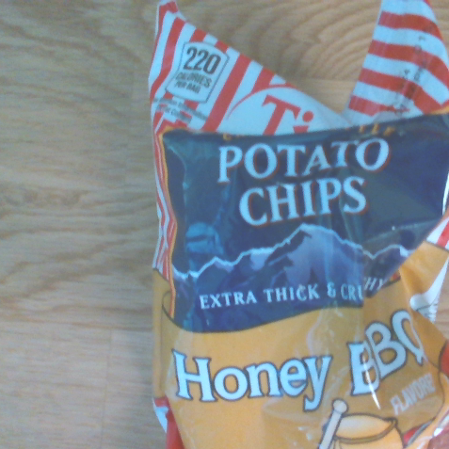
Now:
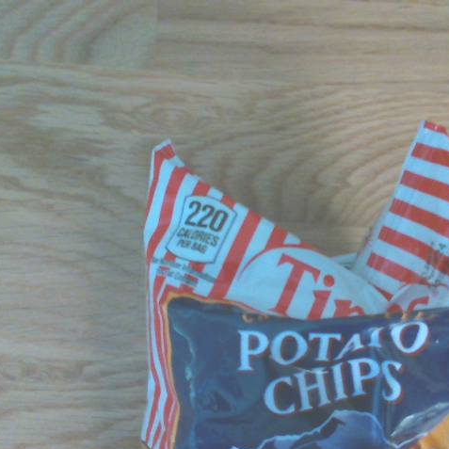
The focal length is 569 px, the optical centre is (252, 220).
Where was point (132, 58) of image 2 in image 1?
out of view
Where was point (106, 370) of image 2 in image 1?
[100, 198]
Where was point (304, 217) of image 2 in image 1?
[279, 70]
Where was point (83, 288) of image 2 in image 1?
[79, 126]
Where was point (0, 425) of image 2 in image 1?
[4, 243]
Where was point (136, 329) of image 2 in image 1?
[127, 164]
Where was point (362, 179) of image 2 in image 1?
[332, 37]
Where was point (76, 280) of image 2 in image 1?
[73, 119]
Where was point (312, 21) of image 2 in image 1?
out of view
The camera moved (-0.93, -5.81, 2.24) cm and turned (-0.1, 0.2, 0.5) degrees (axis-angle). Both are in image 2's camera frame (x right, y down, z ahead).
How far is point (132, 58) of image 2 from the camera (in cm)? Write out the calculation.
In image 1: out of view, so can't triangulate
Depth ~ 20.0 cm
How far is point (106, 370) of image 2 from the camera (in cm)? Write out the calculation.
In image 1: (100, 198)
Lens distortion: small
Without the rotation = (100, 198) rotated by (0.1, -0.2, -0.5) degrees = (98, 198)
Disparity in y = 198 - 370 = -172 px
Pixels from centre = 198 - 220 = -22 px
Depth = (focal length * move down - pixels from centre * move ahead) / disparity = (569 * (-5.81) - (-22) * 2.24) / (-172) = (-3305.89 - (-49.28)) / (-172) = -3256.61 / (-172) = 18.9 cm
